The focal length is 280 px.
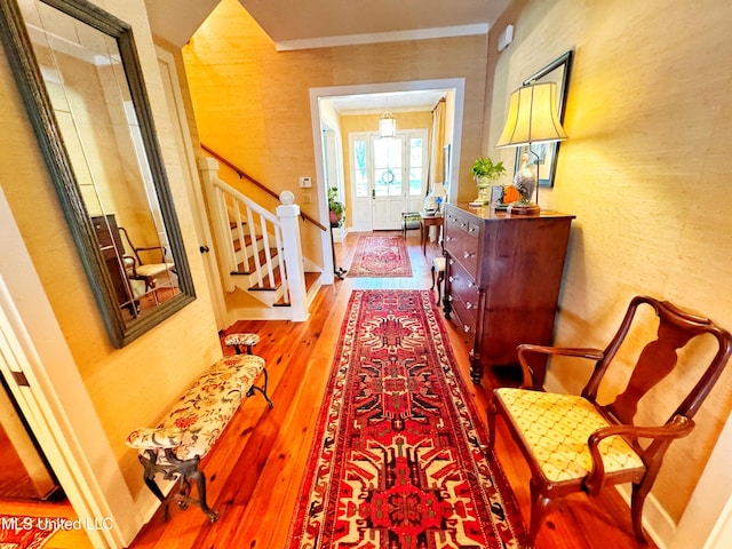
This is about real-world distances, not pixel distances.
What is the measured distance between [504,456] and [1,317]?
213cm

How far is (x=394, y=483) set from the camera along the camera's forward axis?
1.41m

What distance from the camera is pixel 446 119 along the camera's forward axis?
4973 mm

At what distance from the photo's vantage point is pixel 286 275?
3.10 meters

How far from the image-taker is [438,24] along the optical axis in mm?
3004

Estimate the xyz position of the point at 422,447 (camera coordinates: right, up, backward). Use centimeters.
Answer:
(32, -98, -160)

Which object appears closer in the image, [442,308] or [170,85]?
[170,85]

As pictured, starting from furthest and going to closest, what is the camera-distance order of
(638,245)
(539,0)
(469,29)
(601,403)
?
1. (469,29)
2. (539,0)
3. (601,403)
4. (638,245)

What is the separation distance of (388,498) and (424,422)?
0.52m

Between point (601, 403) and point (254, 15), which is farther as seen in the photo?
point (254, 15)

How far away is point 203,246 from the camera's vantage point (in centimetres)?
252

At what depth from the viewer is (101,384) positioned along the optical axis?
1.10 m

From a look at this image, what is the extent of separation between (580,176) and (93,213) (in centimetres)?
235

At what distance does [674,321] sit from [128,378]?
215 centimetres

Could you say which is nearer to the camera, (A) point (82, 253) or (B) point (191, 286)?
(A) point (82, 253)

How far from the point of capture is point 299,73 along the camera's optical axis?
3.38 meters

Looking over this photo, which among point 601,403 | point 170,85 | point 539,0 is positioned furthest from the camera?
point 170,85

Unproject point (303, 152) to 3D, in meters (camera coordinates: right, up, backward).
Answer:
(-0.80, 1.56, -3.64)

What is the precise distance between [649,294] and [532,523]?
3.37 ft

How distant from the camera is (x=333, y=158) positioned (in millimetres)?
6449

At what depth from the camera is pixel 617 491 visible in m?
1.34

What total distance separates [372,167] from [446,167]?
2769 millimetres

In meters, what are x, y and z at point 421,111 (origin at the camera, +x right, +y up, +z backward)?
(1.30, 3.81, -6.63)
